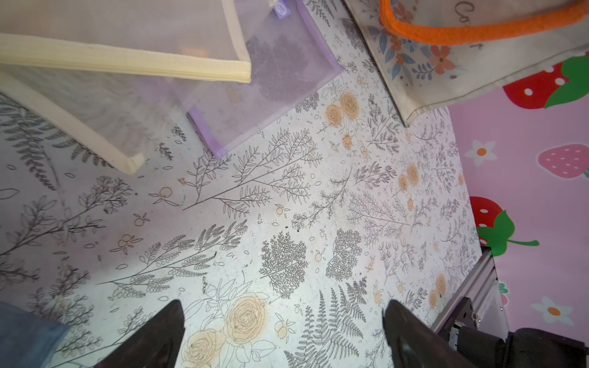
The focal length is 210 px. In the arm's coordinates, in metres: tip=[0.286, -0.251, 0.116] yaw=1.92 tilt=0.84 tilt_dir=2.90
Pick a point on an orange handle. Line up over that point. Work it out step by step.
Orange handle: at (448, 36)
Spot straight below the gripper: (224, 272)
Offset right in the image ≈ 0.188 m
Offset up in the image ≈ 0.223 m
Image right, in the arm's axes = (cos(yaw), sin(yaw)) = (cos(1.92), sin(1.92)) = (-0.342, 0.940)
Image up, in the arm's axes = (-sin(yaw), cos(yaw)) = (-0.940, -0.342)
Move = offset right * image right + offset up * image up = 0.188 * (-0.342, 0.940) + 0.223 * (-0.940, -0.342) = (-0.274, 0.100) m
Target = tip + move = (0.286, -0.251) + (-0.274, 0.100) = (0.012, -0.151) m
Distance to move = sqrt((-0.274)^2 + 0.100^2) = 0.292 m
Already lined up (within 0.02 m)? 0.292 >= 0.02, so no
